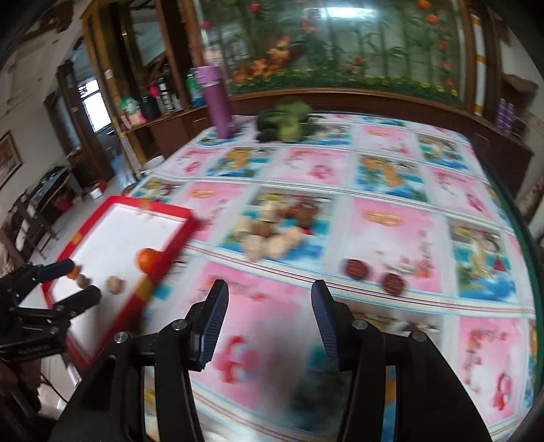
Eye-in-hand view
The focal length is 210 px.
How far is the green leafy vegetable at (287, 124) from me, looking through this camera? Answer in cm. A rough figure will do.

41 centimeters

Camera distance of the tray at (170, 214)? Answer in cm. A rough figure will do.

30 centimeters

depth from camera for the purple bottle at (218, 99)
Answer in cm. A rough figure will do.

47 centimeters

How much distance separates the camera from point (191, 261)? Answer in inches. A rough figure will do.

10 inches

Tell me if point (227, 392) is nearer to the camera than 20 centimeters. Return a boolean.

true

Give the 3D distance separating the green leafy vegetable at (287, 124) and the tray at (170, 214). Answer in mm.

297 millimeters

